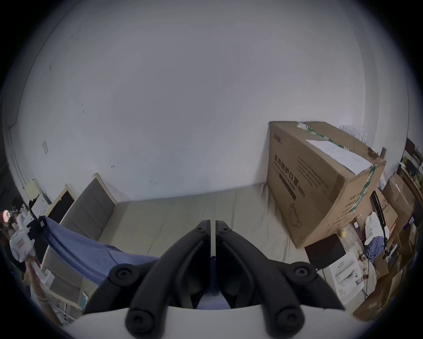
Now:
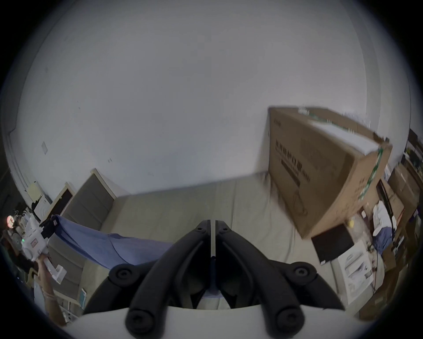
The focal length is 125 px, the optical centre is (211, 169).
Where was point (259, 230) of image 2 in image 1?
[257, 239]
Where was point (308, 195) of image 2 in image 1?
[303, 208]
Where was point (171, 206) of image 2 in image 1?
[173, 214]
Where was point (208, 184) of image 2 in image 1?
[208, 194]
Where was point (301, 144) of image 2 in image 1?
[298, 162]
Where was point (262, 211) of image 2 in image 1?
[260, 221]
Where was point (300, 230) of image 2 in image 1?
[294, 240]
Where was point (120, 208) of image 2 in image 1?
[122, 214]
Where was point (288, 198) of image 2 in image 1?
[284, 209]
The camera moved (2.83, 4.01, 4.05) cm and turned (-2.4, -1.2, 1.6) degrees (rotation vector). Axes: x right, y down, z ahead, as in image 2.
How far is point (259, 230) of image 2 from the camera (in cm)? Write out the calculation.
In image 1: (257, 239)
Lens distortion: too large to triangulate
Depth: about 56.2 cm
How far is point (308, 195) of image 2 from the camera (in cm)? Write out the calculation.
In image 1: (303, 208)
Lens distortion: too large to triangulate
Depth: about 42.1 cm
